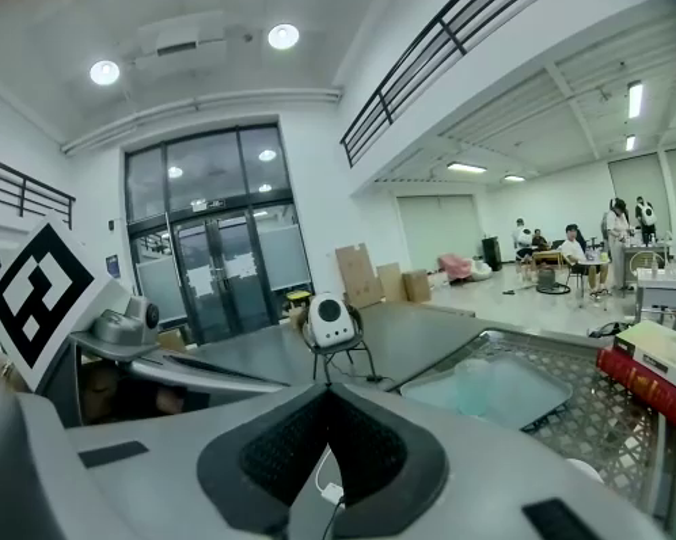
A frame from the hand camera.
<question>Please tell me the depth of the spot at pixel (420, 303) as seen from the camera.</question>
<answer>4.12 m</answer>
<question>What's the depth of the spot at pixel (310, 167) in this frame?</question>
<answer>4.07 m</answer>
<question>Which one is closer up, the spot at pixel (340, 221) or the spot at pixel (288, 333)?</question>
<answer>the spot at pixel (288, 333)</answer>
